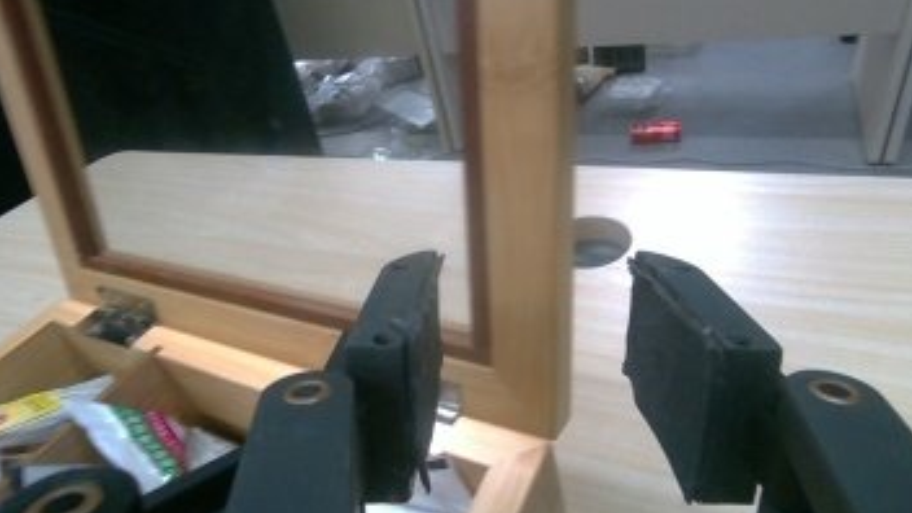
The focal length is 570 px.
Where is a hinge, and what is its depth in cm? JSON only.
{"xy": [115, 325], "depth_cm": 22.2}
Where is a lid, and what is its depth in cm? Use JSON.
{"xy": [490, 218], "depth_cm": 13.3}
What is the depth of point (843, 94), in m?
1.611
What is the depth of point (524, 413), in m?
0.148
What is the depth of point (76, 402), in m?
0.205
